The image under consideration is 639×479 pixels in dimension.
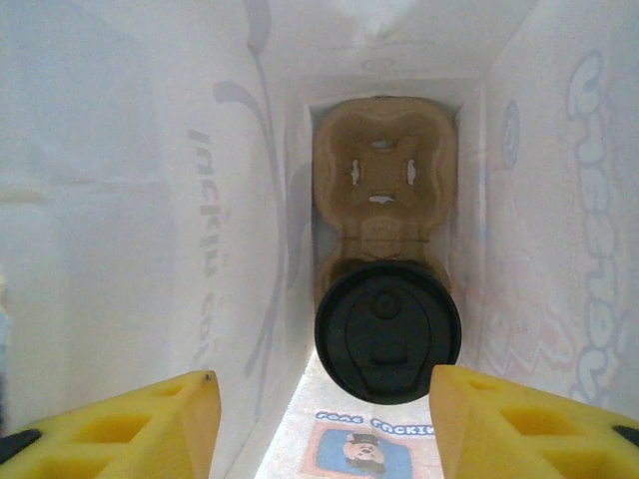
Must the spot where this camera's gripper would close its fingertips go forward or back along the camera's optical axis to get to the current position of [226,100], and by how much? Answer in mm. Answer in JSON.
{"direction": "forward", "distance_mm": 59}

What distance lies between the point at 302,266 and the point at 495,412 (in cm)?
20.5

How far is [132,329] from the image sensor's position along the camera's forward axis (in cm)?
10.0

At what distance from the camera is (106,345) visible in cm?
9.0

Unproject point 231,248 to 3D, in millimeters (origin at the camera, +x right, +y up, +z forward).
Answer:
(-37, -4, 160)

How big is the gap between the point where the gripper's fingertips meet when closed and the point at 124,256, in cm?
5.9

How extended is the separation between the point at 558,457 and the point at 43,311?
0.304ft

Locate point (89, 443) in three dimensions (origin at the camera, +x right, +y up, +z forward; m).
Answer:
(-0.037, -0.032, 0.061)

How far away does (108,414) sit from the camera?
0.071 metres

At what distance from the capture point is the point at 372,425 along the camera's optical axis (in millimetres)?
232

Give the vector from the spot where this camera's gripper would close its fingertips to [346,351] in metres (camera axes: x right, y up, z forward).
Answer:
(0.015, -0.032, 0.142)

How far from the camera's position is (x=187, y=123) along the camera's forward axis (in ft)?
0.410

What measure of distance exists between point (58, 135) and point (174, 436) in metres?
0.062

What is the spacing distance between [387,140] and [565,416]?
274 mm

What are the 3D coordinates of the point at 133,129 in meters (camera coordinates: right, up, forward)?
(-0.048, 0.028, 0.099)

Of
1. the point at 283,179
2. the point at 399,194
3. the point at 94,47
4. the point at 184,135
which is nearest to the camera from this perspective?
the point at 94,47

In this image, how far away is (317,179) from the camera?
0.965 feet

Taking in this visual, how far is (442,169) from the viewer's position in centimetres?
28.3

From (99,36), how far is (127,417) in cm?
8.1

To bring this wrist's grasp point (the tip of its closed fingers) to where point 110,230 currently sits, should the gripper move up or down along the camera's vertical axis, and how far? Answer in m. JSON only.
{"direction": "up", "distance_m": 0.038}

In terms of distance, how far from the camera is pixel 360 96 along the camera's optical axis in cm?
26.4

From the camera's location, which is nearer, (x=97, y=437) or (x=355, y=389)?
(x=97, y=437)

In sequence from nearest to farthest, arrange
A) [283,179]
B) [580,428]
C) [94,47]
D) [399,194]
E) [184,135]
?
[580,428], [94,47], [184,135], [283,179], [399,194]

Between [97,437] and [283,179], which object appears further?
[283,179]

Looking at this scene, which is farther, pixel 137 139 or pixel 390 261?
pixel 390 261

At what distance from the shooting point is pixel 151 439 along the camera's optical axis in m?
0.062

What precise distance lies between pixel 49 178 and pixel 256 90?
0.123 m
